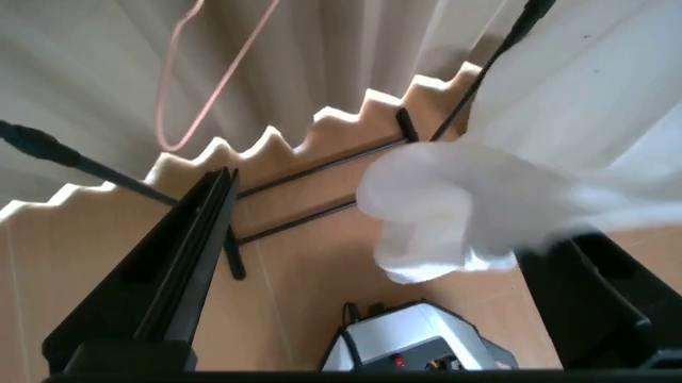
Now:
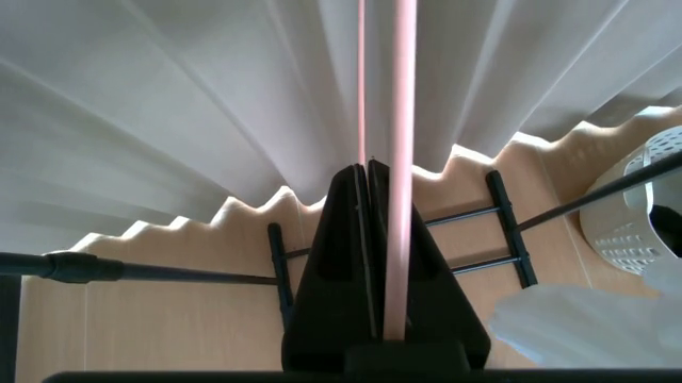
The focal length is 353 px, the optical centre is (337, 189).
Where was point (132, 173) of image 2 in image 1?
[60, 118]
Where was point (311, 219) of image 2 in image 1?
[245, 166]
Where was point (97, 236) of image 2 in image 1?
[21, 205]
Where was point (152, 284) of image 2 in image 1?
[90, 246]
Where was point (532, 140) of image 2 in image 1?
[430, 82]
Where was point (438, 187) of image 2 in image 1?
[357, 128]
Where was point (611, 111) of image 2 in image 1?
[484, 51]
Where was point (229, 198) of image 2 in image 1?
[163, 154]
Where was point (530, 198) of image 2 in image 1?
[432, 130]
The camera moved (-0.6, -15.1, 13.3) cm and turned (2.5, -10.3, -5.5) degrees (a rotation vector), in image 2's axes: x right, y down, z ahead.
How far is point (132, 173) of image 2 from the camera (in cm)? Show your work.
Match in image 1: (60, 118)
Lens distortion: small
With the camera's turn undone = (60, 118) rotated by (-2.5, 10.3, 5.5) degrees = (159, 120)
Shift in y = 120 - 173 = -53 px
Pixels from centre = 120 - 189 = -69 px
Depth = (focal length * move down - pixels from centre * move ahead) / shift = (353 * (-15.1) - (-69) * 13.3) / (-53) = (-5330.3 - (-917.7)) / (-53) = -4412.6 / (-53) = 83.3 cm
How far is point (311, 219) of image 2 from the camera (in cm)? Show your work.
Match in image 1: (245, 166)
Lens distortion: small
With the camera's turn undone = (245, 166) rotated by (-2.5, 10.3, 5.5) degrees = (312, 176)
Shift in y = 176 - 219 = -43 px
Pixels from centre = 176 - 189 = -13 px
Depth = (focal length * move down - pixels from centre * move ahead) / shift = (353 * (-15.1) - (-13) * 13.3) / (-43) = (-5330.3 - (-172.9)) / (-43) = -5157.4 / (-43) = 119.9 cm
